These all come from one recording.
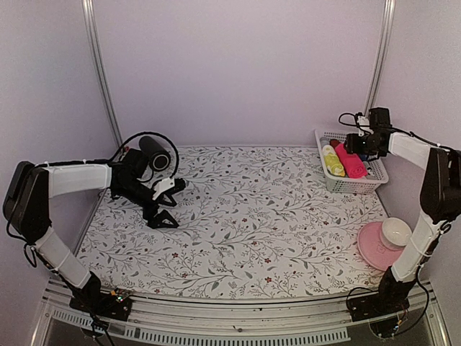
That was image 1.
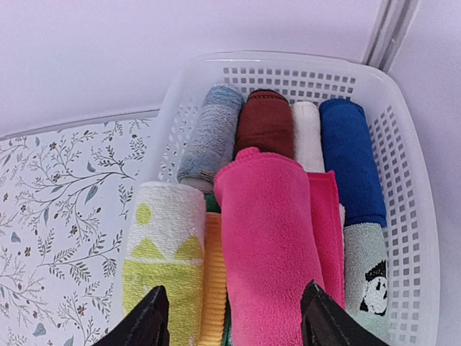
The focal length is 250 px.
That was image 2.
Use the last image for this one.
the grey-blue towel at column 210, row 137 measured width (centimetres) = 4.8
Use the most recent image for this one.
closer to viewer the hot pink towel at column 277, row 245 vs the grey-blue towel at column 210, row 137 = hot pink towel
